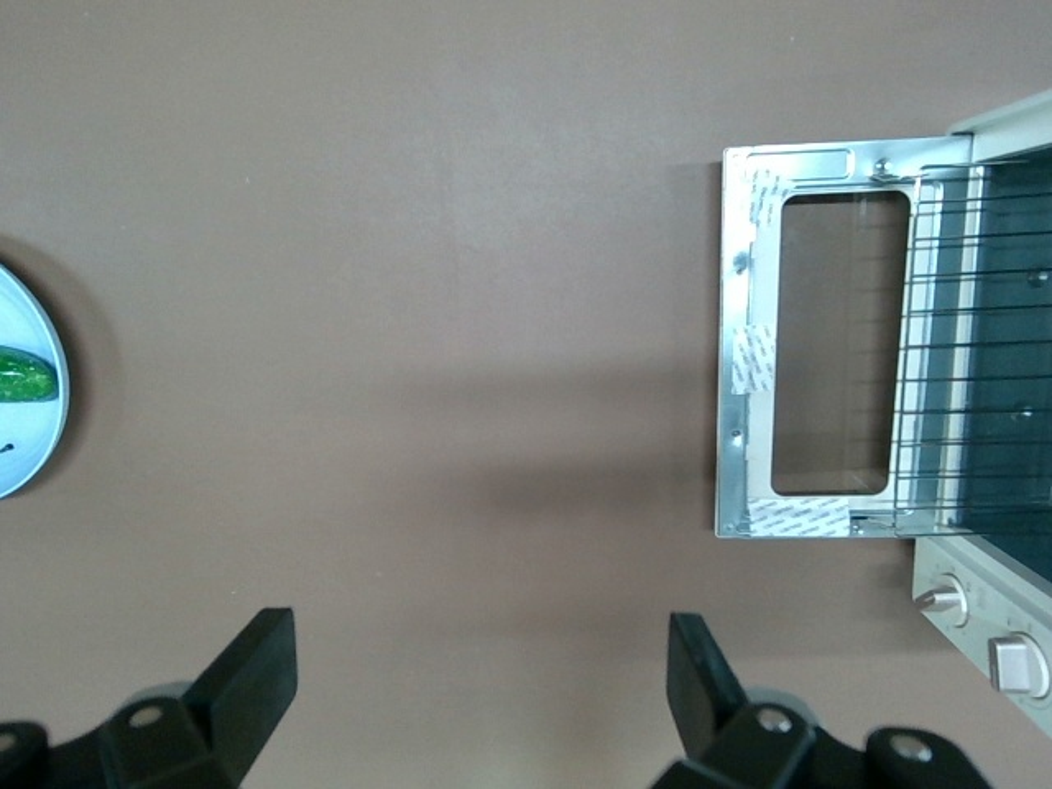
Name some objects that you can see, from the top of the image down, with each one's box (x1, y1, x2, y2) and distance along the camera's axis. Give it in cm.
silver toaster oven: [717, 92, 1052, 735]; 48.9 cm
light blue plate: [0, 266, 69, 498]; 52.1 cm
green vegetable: [0, 347, 59, 403]; 49.3 cm

